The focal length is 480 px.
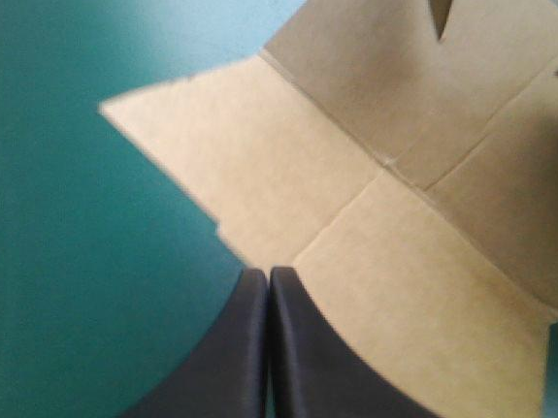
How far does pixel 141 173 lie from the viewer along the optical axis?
13.72 inches

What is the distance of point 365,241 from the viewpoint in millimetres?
297

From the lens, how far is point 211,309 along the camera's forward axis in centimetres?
28.6

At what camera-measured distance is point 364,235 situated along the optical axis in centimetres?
29.9

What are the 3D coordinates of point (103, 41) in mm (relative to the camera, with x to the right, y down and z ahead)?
(-166, -159, 441)

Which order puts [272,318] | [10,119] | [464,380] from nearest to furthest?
[272,318] → [464,380] → [10,119]

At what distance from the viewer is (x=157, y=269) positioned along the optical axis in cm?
30.4

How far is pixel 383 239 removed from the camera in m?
0.296

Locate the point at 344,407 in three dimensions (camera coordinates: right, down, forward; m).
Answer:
(0.009, 0.026, 0.065)

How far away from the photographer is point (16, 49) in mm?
450

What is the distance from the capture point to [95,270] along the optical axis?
309 millimetres

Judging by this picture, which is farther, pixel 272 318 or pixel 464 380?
pixel 464 380

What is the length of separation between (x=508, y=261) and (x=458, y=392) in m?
0.080

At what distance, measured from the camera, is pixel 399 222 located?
301mm

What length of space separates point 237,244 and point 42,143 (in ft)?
0.634

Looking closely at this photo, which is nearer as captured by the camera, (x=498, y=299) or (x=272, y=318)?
(x=272, y=318)

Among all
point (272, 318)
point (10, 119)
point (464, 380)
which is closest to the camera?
point (272, 318)

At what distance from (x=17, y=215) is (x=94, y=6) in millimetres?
251

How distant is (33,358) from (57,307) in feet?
0.100

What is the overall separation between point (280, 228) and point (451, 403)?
0.431 feet

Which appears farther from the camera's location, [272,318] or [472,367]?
[472,367]

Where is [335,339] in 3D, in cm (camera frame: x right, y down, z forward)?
(1.0, 2.2, 8.4)

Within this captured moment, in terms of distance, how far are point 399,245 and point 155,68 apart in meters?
0.259
